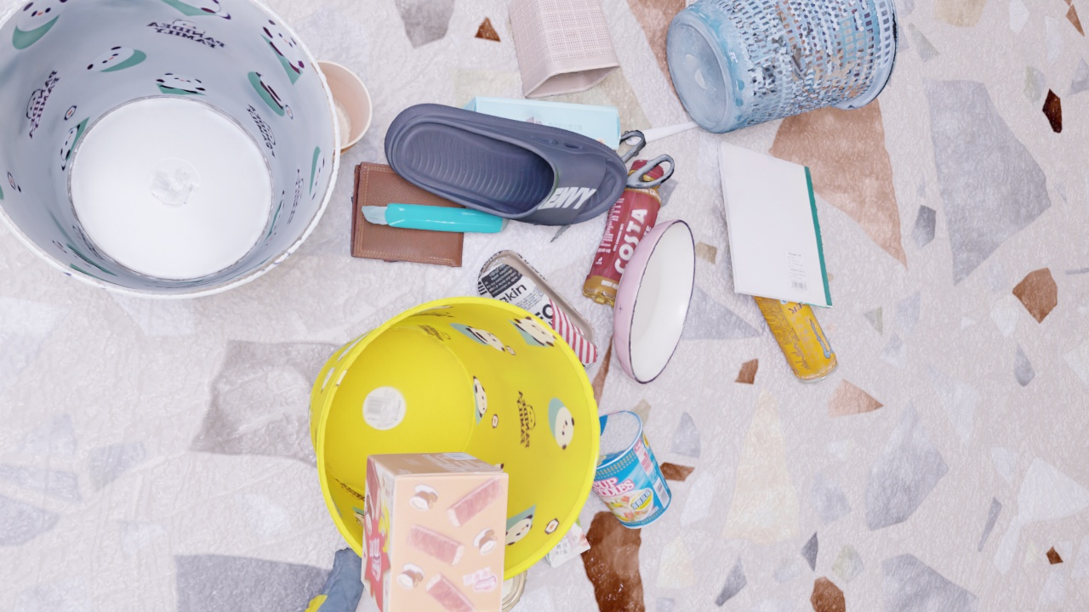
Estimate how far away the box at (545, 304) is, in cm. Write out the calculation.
Opposite edges: (479, 271), (597, 352)
Actual span ≈ 16.2 cm
Apparent span = √((597 − 479)² + (352 − 271)²) = 143 px
Focal length ≈ 780 px
Depth = focal length × actual span / apparent span = 780 × 16.2 / 143 = 88.4 cm
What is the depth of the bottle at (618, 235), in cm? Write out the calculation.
Opposite edges: (661, 165), (592, 300)
Actual span ≈ 17.9 cm
Apparent span = √((661 − 592)² + (300 − 165)²) = 152 px
Depth = focal length × actual span / apparent span = 780 × 17.9 / 152 = 91.9 cm
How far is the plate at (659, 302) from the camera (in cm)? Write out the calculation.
Opposite edges: (680, 220), (636, 381)
Actual span ≈ 19.3 cm
Apparent span = √((680 − 636)² + (381 − 220)²) = 167 px
Depth = focal length × actual span / apparent span = 780 × 19.3 / 167 = 90.1 cm
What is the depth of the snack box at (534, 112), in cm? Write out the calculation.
Opposite edges: (474, 97), (620, 136)
Actual span ≈ 16.8 cm
Apparent span = √((620 − 474)² + (136 − 97)²) = 151 px
Depth = focal length × actual span / apparent span = 780 × 16.8 / 151 = 86.8 cm
